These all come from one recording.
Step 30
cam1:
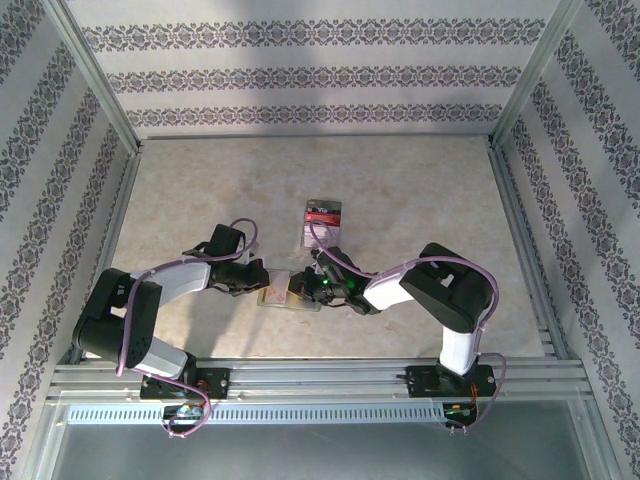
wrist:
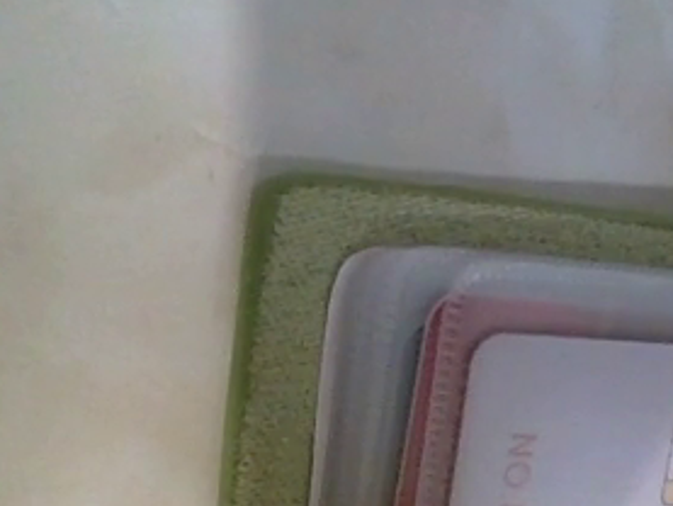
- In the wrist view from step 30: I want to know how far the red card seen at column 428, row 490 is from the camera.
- 3.4 inches
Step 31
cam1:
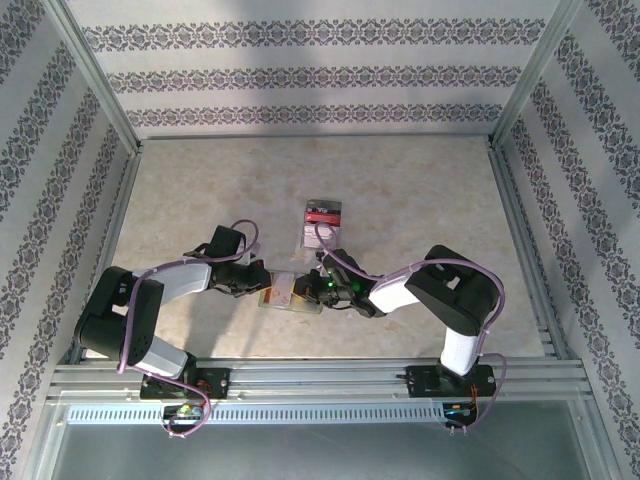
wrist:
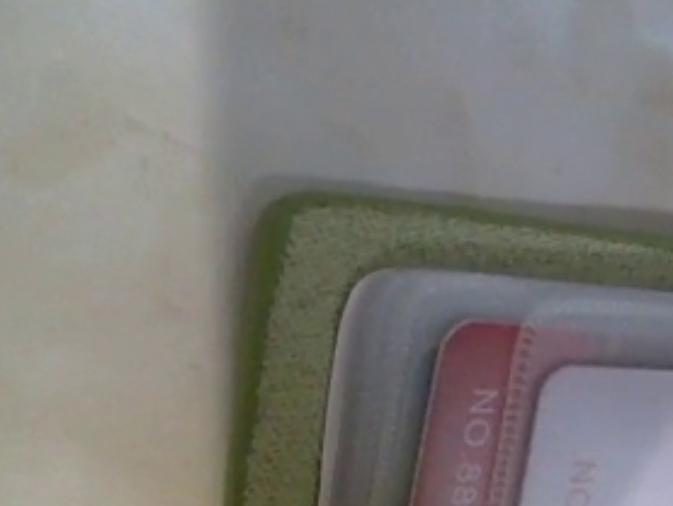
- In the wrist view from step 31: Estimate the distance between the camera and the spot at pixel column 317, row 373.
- 3.2 inches
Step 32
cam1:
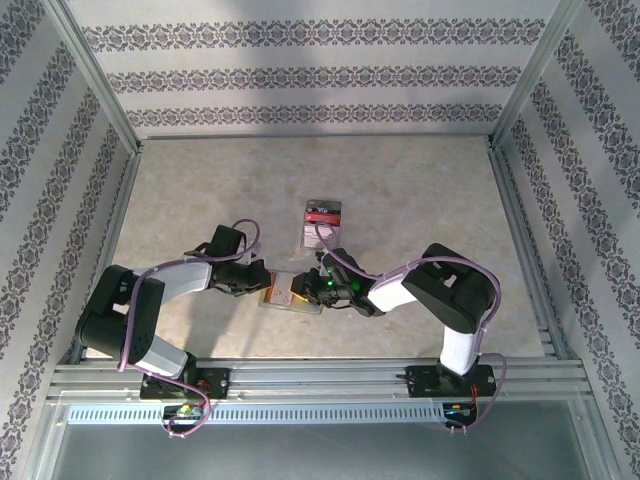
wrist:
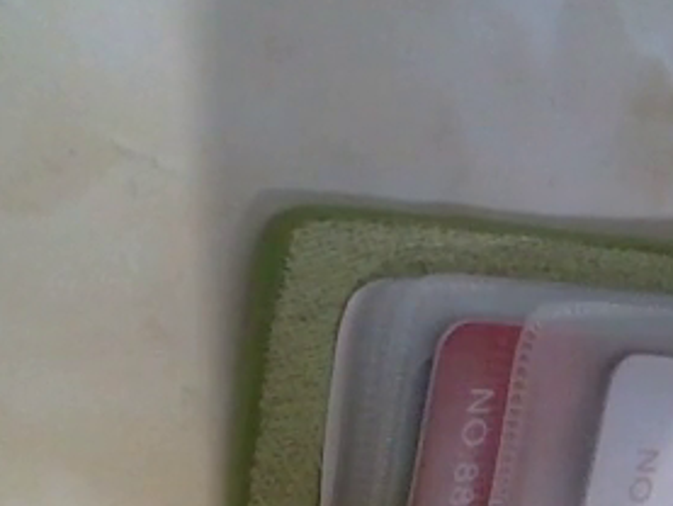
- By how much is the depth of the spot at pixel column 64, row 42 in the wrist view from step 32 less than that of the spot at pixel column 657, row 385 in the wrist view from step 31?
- 0.9 inches
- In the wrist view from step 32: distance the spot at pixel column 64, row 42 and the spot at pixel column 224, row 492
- 1.5 inches
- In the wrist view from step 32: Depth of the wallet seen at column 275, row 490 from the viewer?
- 3.3 inches
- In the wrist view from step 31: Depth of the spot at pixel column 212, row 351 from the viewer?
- 3.1 inches
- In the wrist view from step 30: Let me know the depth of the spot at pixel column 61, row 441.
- 3.1 inches
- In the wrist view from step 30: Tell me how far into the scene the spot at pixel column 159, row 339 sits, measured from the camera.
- 3.1 inches
